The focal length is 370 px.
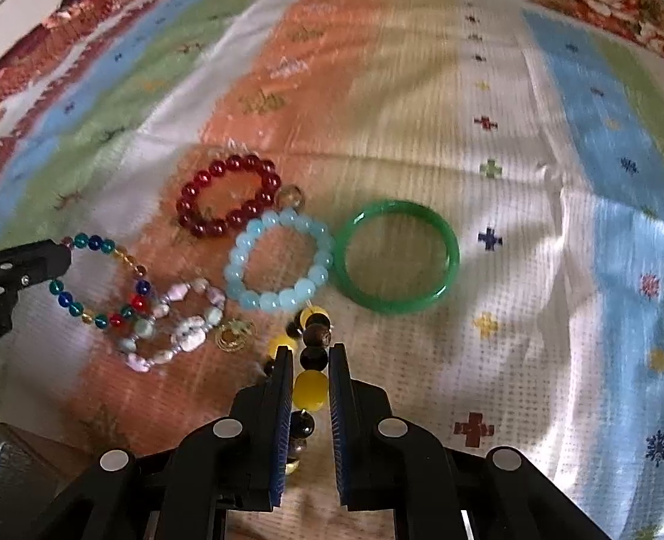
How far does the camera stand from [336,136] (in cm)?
26.4

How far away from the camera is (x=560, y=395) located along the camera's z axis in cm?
16.2

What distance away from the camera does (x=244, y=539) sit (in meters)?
0.137

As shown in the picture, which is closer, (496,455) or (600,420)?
(496,455)

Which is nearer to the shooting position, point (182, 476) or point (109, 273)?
point (182, 476)

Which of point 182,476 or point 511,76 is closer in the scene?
point 182,476

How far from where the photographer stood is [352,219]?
225 mm

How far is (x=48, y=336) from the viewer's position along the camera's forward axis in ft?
0.637

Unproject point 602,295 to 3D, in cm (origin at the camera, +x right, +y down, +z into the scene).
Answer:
(17.4, 1.6, 19.0)

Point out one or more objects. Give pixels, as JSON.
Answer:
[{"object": "black-and-yellow bead bracelet", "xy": [309, 393]}]

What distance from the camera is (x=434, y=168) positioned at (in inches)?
9.46

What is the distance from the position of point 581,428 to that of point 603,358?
0.046 meters

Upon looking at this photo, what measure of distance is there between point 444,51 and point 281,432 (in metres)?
0.381

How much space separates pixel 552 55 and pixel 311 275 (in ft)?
1.298

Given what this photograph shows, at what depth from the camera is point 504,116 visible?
26.6cm

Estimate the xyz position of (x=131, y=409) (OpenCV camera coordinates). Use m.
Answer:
(-0.113, 0.080, 0.176)

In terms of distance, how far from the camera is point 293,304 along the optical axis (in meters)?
0.202

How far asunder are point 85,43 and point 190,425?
65.6 cm
